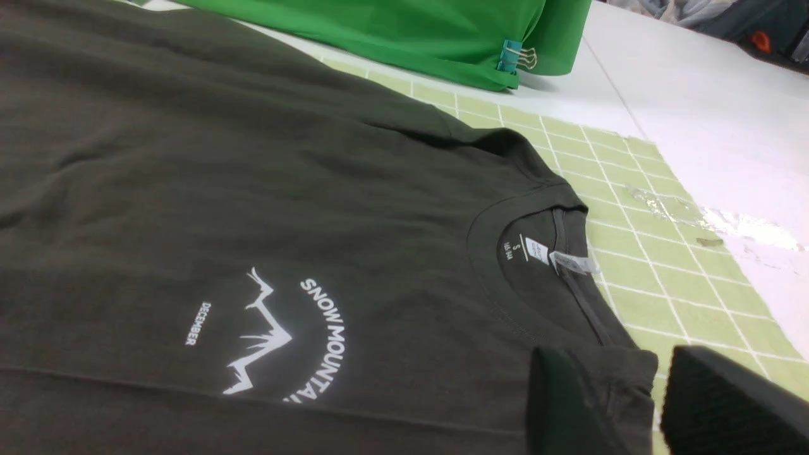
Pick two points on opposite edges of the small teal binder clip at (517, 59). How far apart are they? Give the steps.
True size ≈ 3.0 cm
Edges: (514, 73), (521, 43)
Apparent size = sqrt((521 - 514)^2 + (73 - 43)^2) = 31 px
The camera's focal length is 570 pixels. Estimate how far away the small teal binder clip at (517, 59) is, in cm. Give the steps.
Depth = focal length * true size / apparent size = 570 * 3.0 / 31 = 55.2 cm
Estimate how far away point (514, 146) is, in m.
0.479
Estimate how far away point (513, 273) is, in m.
0.356
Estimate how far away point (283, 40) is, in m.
0.559
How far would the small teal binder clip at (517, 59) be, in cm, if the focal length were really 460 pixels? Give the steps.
Depth = focal length * true size / apparent size = 460 * 3.0 / 31 = 44.5 cm
